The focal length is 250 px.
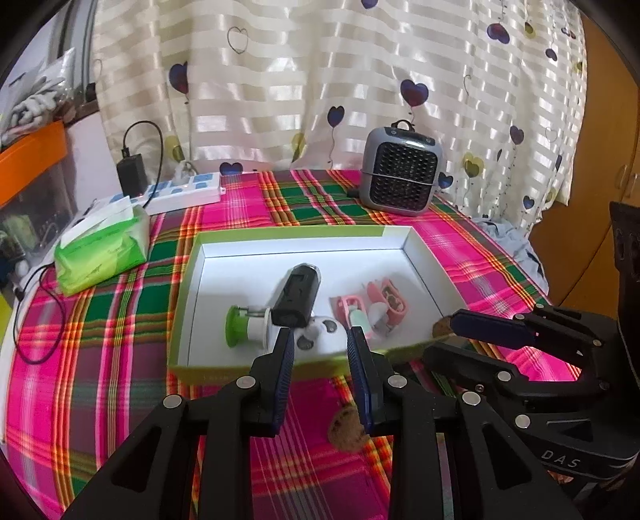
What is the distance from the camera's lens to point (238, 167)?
0.430 meters

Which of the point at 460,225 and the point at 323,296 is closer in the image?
the point at 323,296

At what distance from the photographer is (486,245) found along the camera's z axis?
346mm

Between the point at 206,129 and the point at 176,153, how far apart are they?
0.073 meters

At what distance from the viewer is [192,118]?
31.5 cm

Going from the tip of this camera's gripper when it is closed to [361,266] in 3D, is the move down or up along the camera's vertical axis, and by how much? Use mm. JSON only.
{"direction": "up", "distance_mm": 41}

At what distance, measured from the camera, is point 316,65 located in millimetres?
315

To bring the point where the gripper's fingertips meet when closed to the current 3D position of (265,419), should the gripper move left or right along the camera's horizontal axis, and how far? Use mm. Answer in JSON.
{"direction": "left", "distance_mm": 17}

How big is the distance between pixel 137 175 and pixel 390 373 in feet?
1.364

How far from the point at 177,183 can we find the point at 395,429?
42.1cm

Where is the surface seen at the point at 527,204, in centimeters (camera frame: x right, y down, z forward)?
(70.9, -23.1, 59.9)

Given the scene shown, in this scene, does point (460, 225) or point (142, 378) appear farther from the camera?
point (460, 225)

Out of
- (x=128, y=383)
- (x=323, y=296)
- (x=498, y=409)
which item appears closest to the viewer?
(x=498, y=409)

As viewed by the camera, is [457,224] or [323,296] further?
[457,224]

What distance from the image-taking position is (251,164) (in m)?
0.437

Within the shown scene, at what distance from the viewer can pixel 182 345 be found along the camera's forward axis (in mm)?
158

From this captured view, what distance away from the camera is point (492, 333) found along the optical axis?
0.124m

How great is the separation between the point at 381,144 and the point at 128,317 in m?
0.369

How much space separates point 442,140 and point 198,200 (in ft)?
1.714

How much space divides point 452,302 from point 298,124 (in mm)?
394

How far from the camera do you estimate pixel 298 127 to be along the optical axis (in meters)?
0.404

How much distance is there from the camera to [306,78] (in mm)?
342

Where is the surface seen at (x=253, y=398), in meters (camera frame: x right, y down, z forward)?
(-0.022, 0.042, 0.073)

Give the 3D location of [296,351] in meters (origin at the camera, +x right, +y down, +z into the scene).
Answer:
(-0.017, 0.057, 0.168)

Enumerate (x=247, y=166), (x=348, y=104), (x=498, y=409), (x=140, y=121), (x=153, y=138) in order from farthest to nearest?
1. (x=247, y=166)
2. (x=348, y=104)
3. (x=153, y=138)
4. (x=140, y=121)
5. (x=498, y=409)

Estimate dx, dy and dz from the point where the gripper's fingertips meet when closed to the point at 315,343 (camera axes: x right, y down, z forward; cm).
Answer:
(-0.3, 1.7, 4.1)

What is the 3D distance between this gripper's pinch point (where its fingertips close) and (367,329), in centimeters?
6.4
